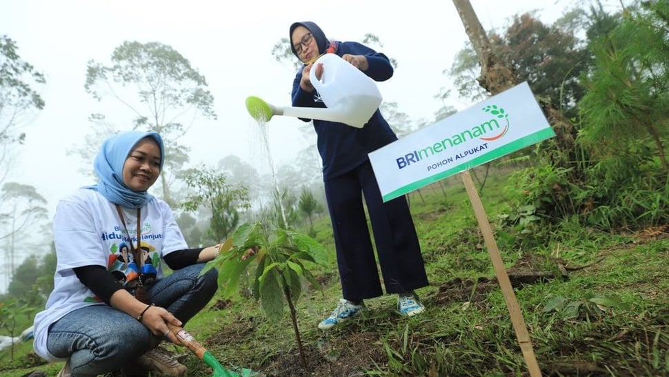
ok so the white sign board and the blue jeans, which one is further away from the camera in this shot
A) the blue jeans
B) the white sign board
A
Less than 200 centimeters from the camera: is that where the white watering can is?
A) Yes
B) No
A
I'd like the distance from the camera to the white sneaker at (341, 313).
A) 307 centimeters
B) 108 centimeters
C) 182 centimeters
C
Depth ordering question: the point at (624, 63) in front of the lanyard relative to the camera?
A) Yes
B) No
B
Check whether the distance from the camera to the point at (132, 272) exceeds 70 centimeters.
A) Yes
B) No
A
